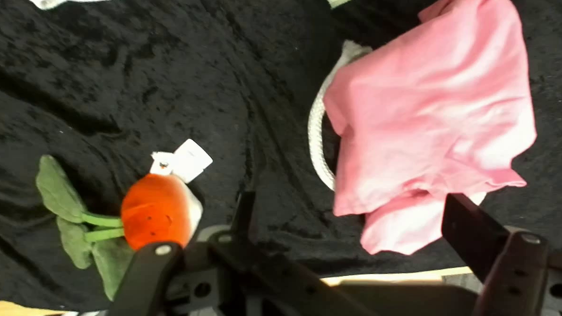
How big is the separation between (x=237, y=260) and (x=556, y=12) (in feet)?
1.210

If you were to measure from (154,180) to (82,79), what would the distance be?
118 mm

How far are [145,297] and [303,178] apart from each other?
0.975 ft

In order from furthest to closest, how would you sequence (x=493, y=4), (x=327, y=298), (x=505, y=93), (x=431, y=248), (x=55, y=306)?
(x=55, y=306)
(x=431, y=248)
(x=505, y=93)
(x=493, y=4)
(x=327, y=298)

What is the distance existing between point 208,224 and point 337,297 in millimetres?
340

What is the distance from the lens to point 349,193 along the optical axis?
302 mm

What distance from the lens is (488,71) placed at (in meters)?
0.278

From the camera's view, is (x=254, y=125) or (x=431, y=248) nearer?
(x=254, y=125)

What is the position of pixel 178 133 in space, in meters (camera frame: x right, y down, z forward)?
(-0.105, -0.025, 0.357)

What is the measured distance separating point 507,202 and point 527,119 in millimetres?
144

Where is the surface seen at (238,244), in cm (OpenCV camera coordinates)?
(-1.4, 2.8, 11.3)

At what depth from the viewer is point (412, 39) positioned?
256 millimetres

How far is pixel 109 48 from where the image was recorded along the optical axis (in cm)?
32.2

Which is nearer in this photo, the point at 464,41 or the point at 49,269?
the point at 464,41

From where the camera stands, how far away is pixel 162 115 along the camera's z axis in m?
0.349

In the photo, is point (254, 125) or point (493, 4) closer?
point (493, 4)

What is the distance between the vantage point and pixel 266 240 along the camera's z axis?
0.412 meters

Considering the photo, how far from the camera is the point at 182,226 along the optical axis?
1.125ft

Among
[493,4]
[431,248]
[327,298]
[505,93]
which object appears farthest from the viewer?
[431,248]

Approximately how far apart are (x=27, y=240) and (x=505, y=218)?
56.0 cm

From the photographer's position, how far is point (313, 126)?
346mm

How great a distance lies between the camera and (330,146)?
35.8 centimetres

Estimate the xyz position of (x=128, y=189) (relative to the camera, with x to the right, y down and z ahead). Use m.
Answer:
(-0.153, 0.032, 0.350)
